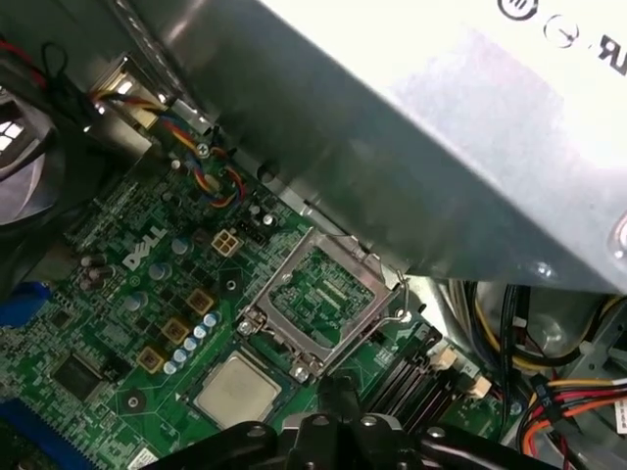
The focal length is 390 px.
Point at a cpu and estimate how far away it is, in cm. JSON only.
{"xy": [236, 389], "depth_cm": 18.8}
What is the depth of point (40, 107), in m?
0.107
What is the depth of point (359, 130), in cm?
7.8
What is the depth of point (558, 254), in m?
0.062
